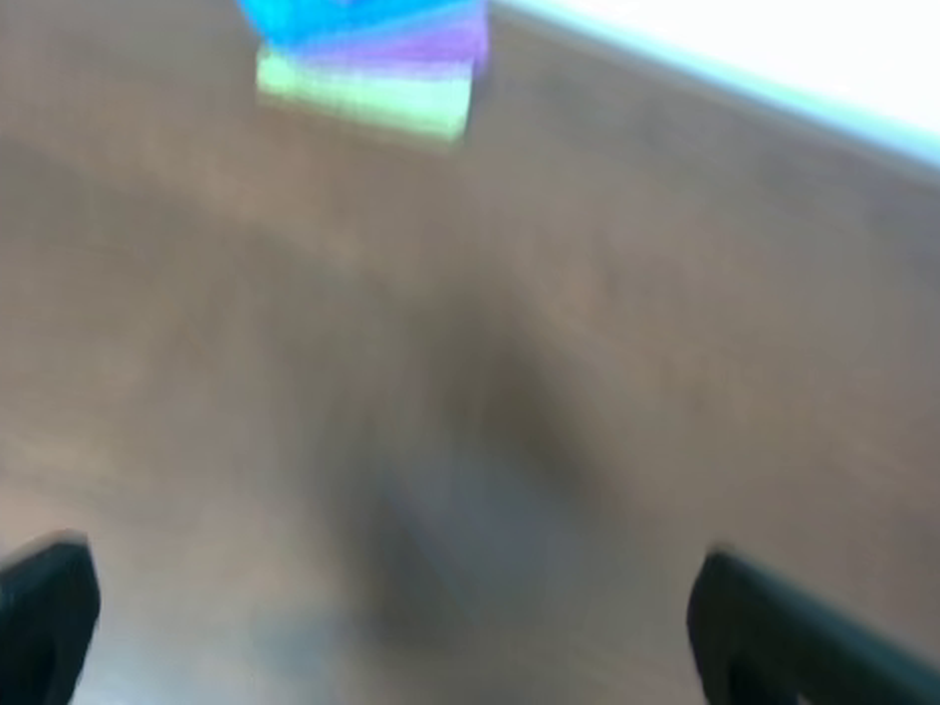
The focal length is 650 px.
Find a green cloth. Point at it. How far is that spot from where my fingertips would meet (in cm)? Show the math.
Where the fingertips would meet: pixel (383, 576), depth ≈ 9.5 cm
Green cloth: pixel (405, 104), depth ≈ 47.0 cm
Forward = object depth - fingertip depth = 47.0 - 9.5 = 37.5 cm
Right of the fingertips ≈ 1.2 cm
Down from the fingertips ≈ -21.1 cm
Straight-line distance = √(forward² + right² + down²) = √(37.5² + 1.2² + (-21.1)²) = 43.0 cm
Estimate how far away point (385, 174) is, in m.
0.46
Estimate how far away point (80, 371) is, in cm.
35.5
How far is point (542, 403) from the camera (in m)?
0.39
